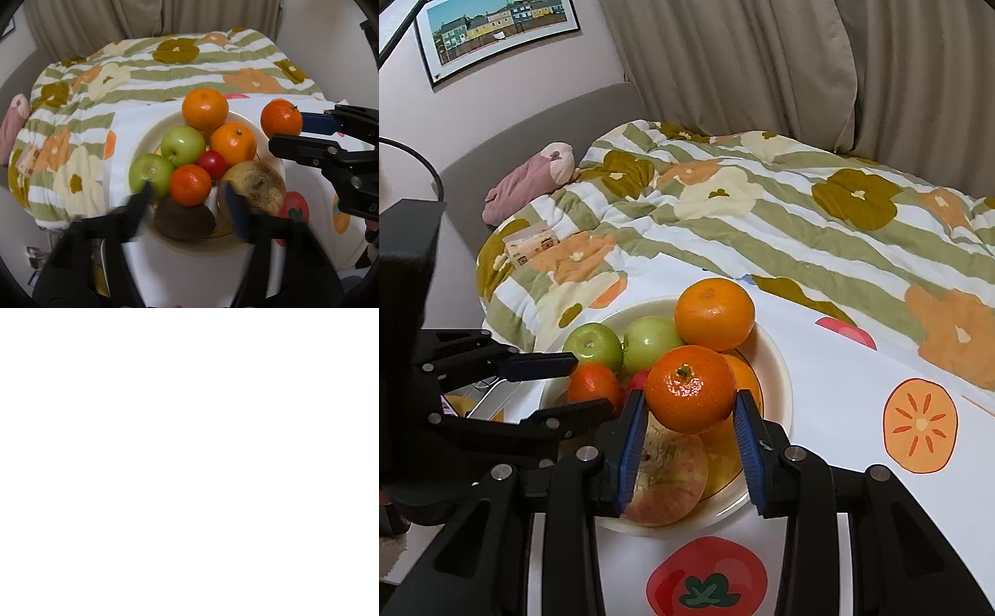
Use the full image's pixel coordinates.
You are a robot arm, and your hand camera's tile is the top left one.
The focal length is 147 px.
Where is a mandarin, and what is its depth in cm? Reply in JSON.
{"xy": [190, 184], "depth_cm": 12.5}
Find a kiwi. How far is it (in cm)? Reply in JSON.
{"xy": [184, 220], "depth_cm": 13.0}
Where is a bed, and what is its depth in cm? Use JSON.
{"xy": [165, 71], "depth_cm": 61.9}
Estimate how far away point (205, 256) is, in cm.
11.6
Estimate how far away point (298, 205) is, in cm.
16.0
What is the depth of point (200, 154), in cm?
16.6
